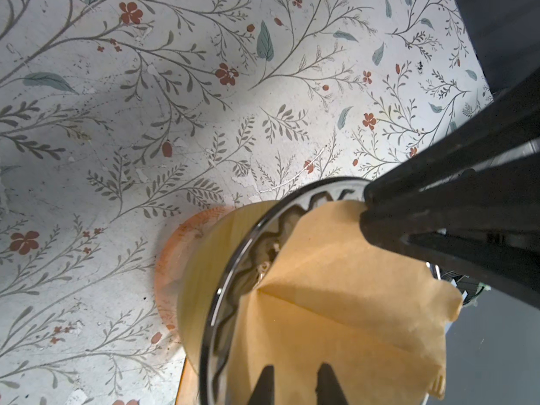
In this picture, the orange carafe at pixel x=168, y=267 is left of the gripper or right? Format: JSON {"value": "left"}
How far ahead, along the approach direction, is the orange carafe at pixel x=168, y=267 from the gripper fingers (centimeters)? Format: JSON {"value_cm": 11.7}
